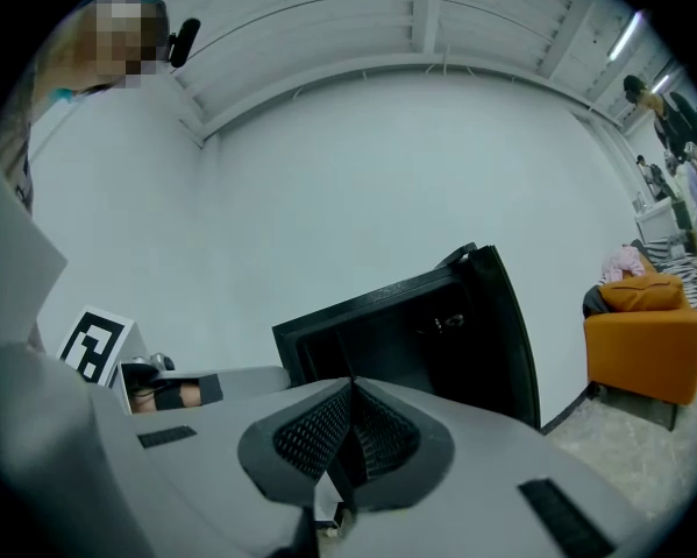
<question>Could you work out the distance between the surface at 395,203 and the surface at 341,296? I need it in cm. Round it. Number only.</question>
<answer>47</answer>
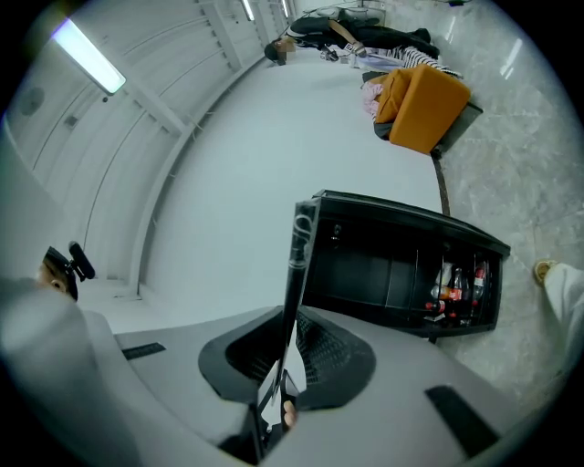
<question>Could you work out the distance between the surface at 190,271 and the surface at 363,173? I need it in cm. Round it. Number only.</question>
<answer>151</answer>
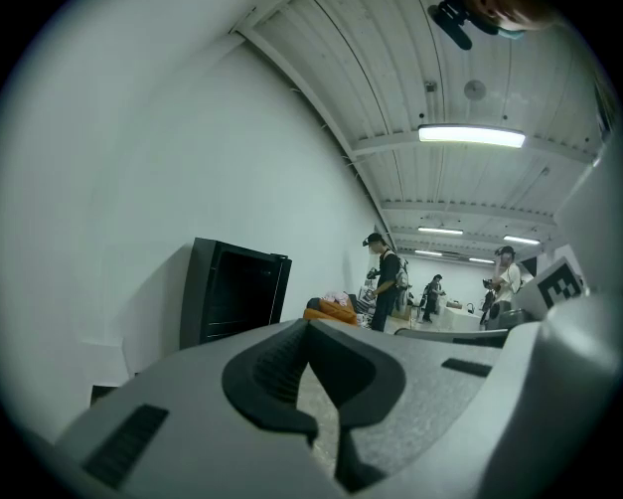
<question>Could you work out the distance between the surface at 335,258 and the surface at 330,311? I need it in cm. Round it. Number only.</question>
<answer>77</answer>
